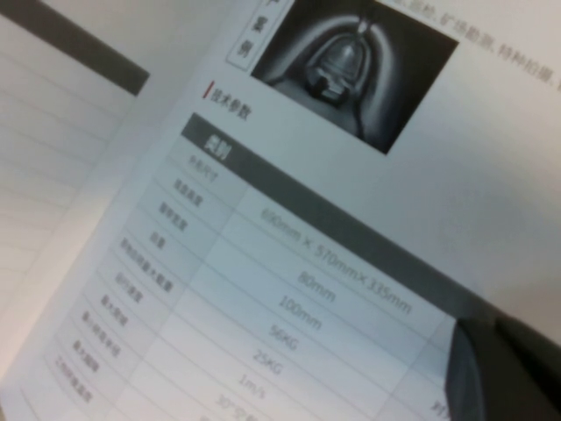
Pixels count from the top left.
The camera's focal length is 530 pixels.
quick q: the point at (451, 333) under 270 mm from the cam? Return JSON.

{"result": true}

